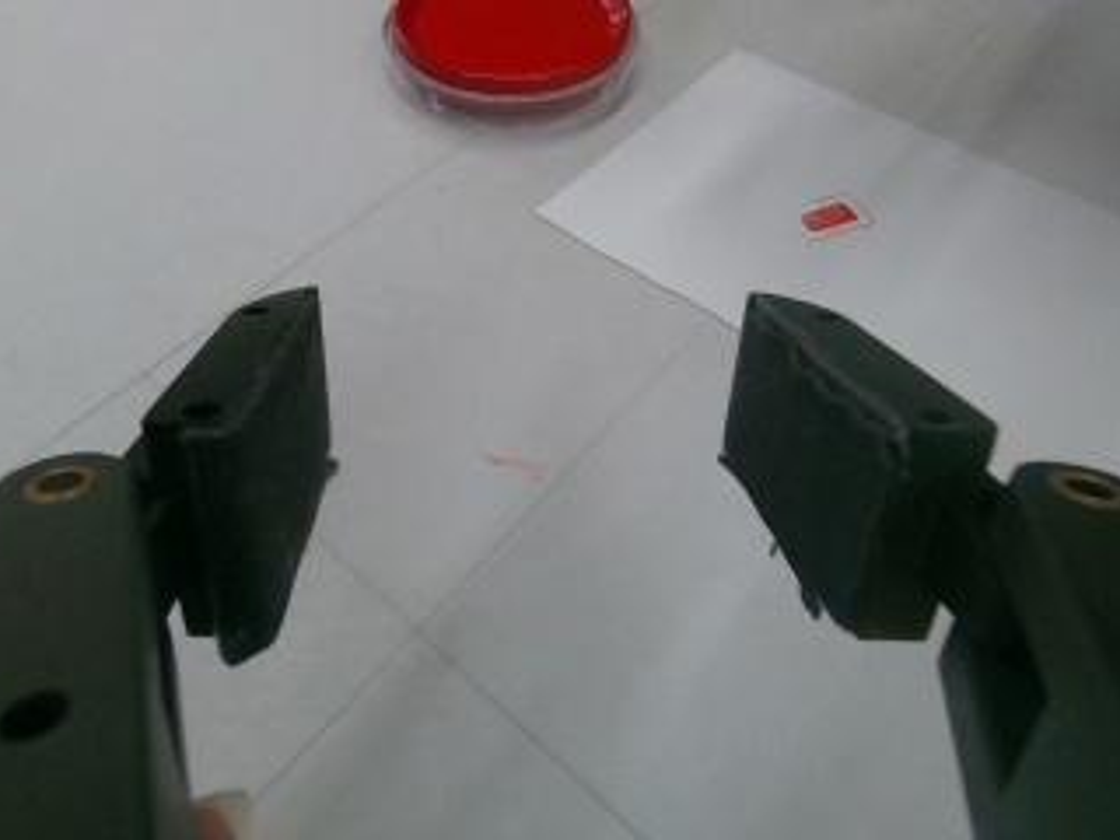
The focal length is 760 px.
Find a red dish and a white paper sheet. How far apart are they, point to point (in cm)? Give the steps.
Red dish: pixel (512, 43), depth: about 23.2 cm
White paper sheet: pixel (964, 264), depth: about 19.8 cm
Offset in the image plane: about 13.9 cm
Depth offset = 23.2 - 19.8 = 3.4 cm
Straight-line distance = sqrt(offset in the image plane^2 + depth offset^2) = sqrt(13.9^2 + 3.4^2) = 14.3 cm
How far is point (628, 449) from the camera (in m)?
0.169
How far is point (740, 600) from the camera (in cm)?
15.0
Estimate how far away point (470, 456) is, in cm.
16.8
